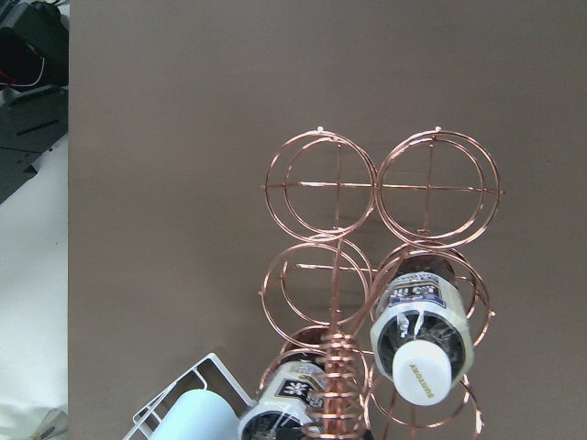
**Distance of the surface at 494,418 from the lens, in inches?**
Roughly 19.4 in from the viewpoint.

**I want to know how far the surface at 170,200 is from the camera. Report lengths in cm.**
Maybe 52.7 cm.

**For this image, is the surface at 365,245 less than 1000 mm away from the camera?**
Yes.

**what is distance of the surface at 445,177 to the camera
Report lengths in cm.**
It's about 48.3 cm away.

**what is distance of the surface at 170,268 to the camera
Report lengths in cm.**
The camera is 53.4 cm from the surface at 170,268.

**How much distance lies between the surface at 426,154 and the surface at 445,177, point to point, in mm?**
approx 33 mm

